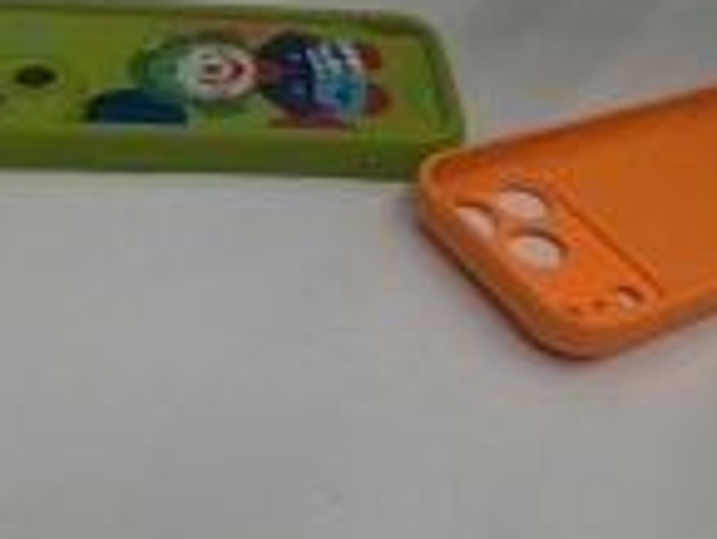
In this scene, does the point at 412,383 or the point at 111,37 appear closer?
the point at 412,383

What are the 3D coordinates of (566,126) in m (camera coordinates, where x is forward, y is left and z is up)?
(0.326, -0.061, 0.042)

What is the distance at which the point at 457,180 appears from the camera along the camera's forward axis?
30.8 cm

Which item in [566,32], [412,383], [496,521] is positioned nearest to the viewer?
[496,521]

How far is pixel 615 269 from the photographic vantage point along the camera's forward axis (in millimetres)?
292

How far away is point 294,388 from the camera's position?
9.79 inches

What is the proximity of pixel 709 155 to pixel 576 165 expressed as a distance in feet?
0.152

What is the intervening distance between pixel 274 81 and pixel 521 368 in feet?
0.394

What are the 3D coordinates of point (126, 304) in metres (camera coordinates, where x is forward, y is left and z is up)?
(0.262, 0.057, -0.009)

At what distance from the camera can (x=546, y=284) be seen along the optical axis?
0.284 m

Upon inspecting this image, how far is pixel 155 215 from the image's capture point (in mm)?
289

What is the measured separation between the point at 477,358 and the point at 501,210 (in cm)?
5.8

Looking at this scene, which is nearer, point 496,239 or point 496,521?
point 496,521

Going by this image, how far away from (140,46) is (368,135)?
79 mm

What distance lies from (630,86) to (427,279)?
12.9 centimetres

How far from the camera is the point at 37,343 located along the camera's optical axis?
0.249 metres

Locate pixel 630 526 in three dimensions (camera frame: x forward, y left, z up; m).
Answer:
(0.231, -0.059, -0.056)

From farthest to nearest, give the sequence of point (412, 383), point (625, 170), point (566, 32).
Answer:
point (566, 32) > point (625, 170) > point (412, 383)

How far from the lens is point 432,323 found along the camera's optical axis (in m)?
0.271

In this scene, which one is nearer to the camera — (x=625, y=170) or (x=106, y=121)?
(x=106, y=121)

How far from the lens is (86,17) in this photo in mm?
342

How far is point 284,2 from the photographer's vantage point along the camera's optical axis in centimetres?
38.3

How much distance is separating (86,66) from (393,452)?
0.156 meters
